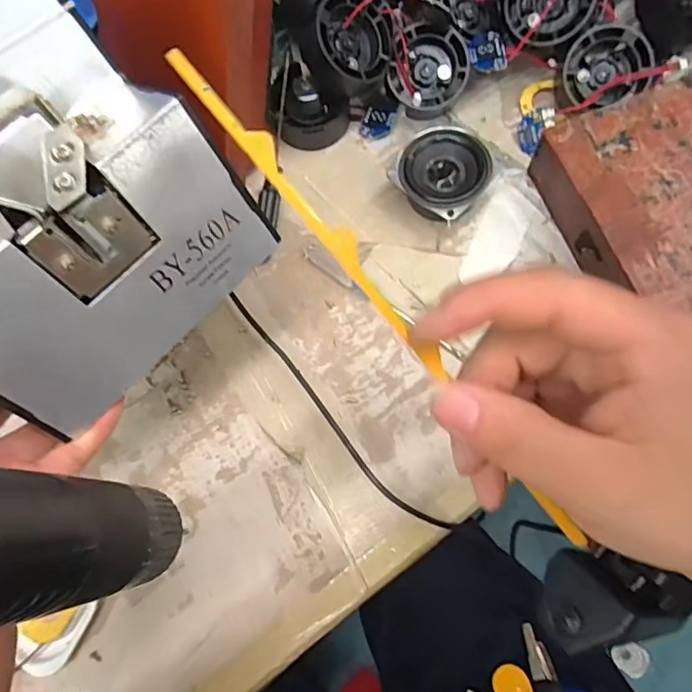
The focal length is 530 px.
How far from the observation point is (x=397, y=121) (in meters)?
0.364

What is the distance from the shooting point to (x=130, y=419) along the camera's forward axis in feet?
1.019

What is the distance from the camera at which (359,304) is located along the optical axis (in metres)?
0.326

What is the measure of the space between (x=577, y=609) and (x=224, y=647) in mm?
180

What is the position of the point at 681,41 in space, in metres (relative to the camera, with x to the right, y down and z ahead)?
(0.231, -0.209, 0.361)

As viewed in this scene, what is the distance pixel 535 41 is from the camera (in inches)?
13.32

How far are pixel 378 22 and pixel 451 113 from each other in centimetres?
7.5

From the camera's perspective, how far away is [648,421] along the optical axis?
0.444 feet

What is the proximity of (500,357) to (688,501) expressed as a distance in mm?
60

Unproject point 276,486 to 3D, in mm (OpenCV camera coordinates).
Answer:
(-39, 79, 297)

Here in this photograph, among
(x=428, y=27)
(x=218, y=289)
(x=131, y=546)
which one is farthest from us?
(x=428, y=27)

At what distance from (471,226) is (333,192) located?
3.72 inches

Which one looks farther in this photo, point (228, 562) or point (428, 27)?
point (428, 27)

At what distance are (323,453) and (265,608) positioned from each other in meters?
0.086

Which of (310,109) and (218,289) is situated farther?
(310,109)

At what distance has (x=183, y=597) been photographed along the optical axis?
0.928 ft

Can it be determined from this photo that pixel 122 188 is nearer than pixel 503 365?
No

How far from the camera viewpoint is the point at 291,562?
284 mm

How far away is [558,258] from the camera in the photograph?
13.00 inches

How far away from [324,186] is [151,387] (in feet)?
0.563

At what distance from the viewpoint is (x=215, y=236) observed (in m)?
0.219

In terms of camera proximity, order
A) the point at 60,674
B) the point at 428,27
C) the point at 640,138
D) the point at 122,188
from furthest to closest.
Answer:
the point at 428,27, the point at 640,138, the point at 60,674, the point at 122,188

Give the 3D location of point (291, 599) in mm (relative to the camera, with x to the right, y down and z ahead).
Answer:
(-29, 134, 279)
